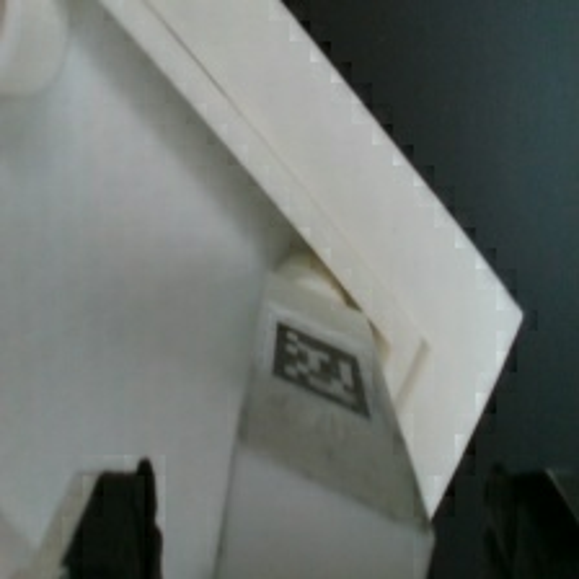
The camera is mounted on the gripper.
shallower of pixel [316, 306] and pixel [89, 246]: pixel [316, 306]
pixel [404, 166] distance to camera: 11 centimeters
pixel [298, 130] camera distance: 11 centimeters
distance from camera to pixel [440, 352]: 12 centimeters
measured depth of pixel [407, 127]: 14 centimeters
straight-line distance pixel [404, 166] to pixel [306, 520]: 7 centimeters
